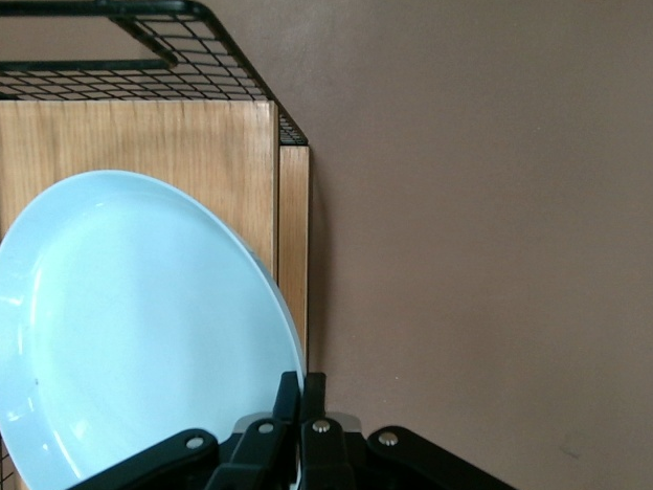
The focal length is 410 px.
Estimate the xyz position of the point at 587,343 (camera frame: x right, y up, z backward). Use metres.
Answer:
(0.235, -0.089, -0.359)

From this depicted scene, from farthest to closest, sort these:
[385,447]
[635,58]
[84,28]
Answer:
[84,28] > [635,58] > [385,447]

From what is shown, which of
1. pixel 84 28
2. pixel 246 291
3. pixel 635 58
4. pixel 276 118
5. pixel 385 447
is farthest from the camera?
pixel 84 28

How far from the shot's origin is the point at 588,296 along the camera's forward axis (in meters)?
0.36

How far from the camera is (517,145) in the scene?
34.7cm

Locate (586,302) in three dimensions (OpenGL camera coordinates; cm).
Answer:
(23.2, -5.1, -35.6)

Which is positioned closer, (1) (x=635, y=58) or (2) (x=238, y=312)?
(2) (x=238, y=312)

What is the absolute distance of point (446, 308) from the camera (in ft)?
1.20

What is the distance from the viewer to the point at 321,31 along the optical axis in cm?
34.9

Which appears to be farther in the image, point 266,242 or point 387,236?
point 387,236

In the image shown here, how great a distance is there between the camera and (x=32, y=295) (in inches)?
7.68

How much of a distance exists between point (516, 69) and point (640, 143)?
124 millimetres

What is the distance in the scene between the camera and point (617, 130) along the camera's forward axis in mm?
340

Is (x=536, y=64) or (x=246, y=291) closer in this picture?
(x=246, y=291)

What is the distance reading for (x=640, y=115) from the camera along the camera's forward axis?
1.109 ft

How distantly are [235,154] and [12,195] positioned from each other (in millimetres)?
125

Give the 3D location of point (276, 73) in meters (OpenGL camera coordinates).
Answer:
(-0.044, 0.150, -0.355)

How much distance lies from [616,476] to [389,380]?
0.23 metres

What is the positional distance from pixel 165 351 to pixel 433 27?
32.7 cm

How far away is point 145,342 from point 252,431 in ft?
0.29

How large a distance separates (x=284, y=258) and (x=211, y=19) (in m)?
0.24

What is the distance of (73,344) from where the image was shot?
0.19 metres

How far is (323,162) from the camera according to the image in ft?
1.18
